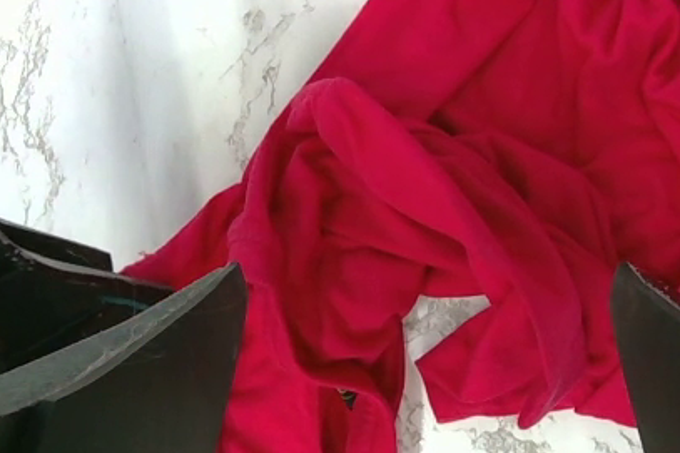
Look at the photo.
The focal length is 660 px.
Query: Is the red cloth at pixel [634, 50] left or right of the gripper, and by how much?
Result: 3.4 inches right
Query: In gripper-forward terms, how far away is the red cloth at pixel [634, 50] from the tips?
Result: approximately 5.4 inches
